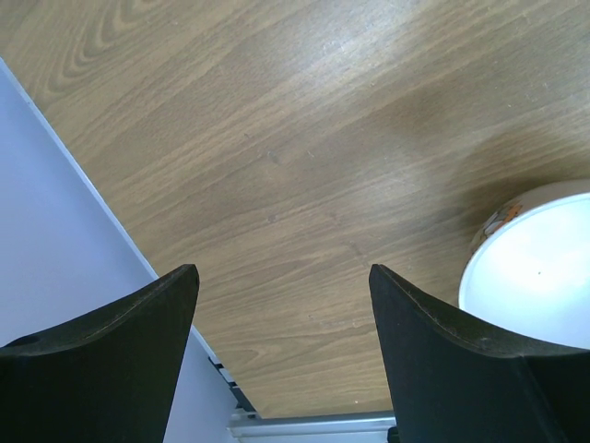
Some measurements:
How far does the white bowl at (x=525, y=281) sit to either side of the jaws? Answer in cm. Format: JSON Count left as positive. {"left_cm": -15.4}
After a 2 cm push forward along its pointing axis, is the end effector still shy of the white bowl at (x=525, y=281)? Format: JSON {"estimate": true}
